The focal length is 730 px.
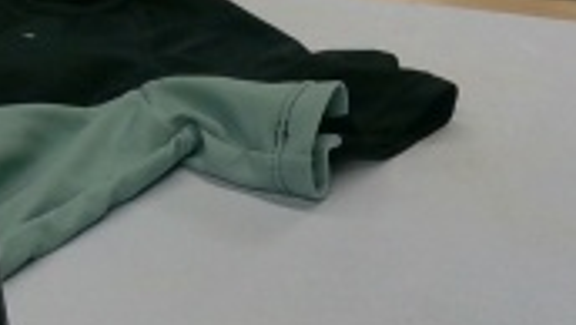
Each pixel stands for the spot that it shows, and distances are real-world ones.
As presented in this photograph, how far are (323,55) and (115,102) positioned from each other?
9.0 cm

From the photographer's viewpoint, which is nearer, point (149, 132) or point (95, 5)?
point (149, 132)

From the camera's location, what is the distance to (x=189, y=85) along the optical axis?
28.3 centimetres

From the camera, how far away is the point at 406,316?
204 mm

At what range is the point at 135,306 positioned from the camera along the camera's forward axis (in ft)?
0.70

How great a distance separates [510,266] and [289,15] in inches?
9.75

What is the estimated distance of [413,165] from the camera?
10.89 inches

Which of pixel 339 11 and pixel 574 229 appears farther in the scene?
pixel 339 11

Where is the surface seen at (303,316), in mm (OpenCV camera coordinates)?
(4, 44, 206)

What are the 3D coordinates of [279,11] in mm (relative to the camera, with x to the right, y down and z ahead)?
(-5, -88, 433)

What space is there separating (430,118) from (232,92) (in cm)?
8.3

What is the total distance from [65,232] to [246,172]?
6.6cm

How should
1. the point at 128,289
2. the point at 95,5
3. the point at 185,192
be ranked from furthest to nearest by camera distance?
the point at 95,5, the point at 185,192, the point at 128,289

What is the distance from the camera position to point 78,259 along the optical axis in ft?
0.77

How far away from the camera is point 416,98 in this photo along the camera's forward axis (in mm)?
293

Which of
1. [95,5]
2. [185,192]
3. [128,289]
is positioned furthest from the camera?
[95,5]

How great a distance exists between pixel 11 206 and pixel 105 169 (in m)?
0.04

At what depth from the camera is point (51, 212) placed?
243mm

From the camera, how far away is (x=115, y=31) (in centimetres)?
38.8

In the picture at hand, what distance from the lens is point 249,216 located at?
9.88 inches

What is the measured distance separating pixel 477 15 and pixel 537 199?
19.5 centimetres

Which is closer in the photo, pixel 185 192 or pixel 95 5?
pixel 185 192

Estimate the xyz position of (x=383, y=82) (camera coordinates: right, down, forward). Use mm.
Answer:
(39, -32, 298)
